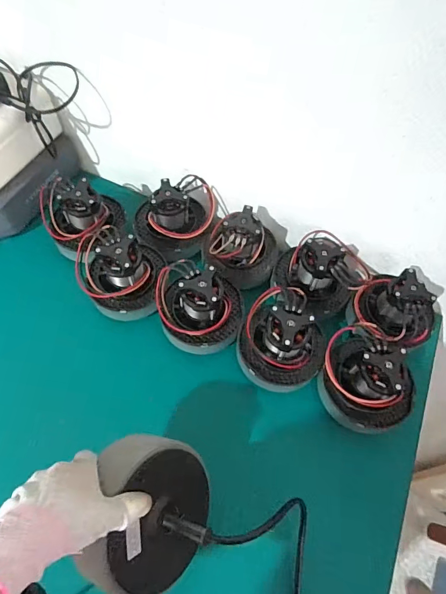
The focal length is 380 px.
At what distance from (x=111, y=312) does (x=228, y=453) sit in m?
0.294

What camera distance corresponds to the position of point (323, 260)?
1.821 ft

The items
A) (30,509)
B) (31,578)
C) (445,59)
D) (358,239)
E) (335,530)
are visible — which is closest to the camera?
(31,578)

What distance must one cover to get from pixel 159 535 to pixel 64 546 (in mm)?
110

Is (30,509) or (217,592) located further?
(217,592)

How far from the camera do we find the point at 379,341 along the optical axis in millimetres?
499

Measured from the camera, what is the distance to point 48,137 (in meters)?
0.657

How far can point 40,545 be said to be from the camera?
284 mm

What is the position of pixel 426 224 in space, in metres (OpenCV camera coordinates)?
(0.284, -0.101, 0.524)

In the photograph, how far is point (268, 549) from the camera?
455 millimetres

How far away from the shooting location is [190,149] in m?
0.685

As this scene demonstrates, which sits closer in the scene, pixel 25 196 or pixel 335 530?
pixel 335 530

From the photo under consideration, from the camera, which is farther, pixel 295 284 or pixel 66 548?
pixel 295 284

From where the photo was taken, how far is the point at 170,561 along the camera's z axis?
384 millimetres

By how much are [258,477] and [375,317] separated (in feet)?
1.004

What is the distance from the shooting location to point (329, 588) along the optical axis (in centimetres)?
48.0

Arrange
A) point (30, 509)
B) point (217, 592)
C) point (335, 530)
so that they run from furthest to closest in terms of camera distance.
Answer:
point (335, 530) > point (217, 592) > point (30, 509)

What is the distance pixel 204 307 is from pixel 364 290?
26.0 centimetres

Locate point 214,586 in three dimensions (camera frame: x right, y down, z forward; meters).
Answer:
(-0.010, 0.339, 0.442)

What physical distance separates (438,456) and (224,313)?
2.652 ft

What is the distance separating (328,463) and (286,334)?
21.1 cm

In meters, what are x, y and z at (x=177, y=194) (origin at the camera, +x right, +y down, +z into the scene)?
(-0.073, -0.167, 0.609)

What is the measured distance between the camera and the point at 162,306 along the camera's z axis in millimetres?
561
